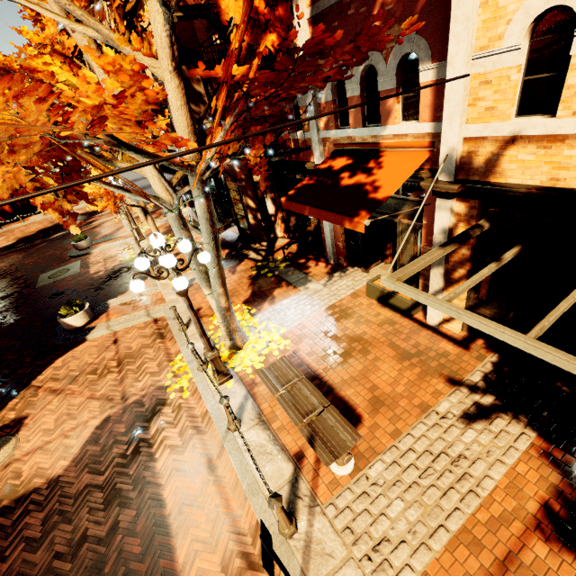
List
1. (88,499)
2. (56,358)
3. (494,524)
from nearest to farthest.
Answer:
(494,524), (88,499), (56,358)

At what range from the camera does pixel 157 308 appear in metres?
10.1

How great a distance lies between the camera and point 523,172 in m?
4.23

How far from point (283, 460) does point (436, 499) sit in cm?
237

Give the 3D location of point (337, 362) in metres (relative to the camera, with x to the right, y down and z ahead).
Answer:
(1.14, 1.69, 6.57)

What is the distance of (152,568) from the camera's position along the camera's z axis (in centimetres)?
423

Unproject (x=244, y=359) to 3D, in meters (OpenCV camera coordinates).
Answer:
(-1.09, 1.78, 7.18)

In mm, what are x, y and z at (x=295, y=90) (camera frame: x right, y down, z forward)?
(75, -1925, 2807)

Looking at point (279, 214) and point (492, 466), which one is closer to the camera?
point (492, 466)

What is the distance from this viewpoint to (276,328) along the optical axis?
7965mm

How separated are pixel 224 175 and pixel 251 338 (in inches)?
330

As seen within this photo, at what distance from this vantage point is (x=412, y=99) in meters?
5.73

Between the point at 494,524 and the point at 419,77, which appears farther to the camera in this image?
the point at 419,77

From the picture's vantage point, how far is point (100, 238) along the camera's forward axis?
773 inches

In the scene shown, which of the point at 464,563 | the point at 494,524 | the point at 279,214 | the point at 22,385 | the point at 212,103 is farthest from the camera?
the point at 279,214

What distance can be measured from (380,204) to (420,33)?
9.52 ft

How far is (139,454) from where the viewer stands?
5.78m

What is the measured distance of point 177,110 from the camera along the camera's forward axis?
13.8ft

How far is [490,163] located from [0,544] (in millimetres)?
10279

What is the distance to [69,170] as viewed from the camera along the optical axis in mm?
3104

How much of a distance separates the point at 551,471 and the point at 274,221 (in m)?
11.3

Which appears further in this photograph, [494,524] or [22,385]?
[22,385]

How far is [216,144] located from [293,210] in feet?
17.4
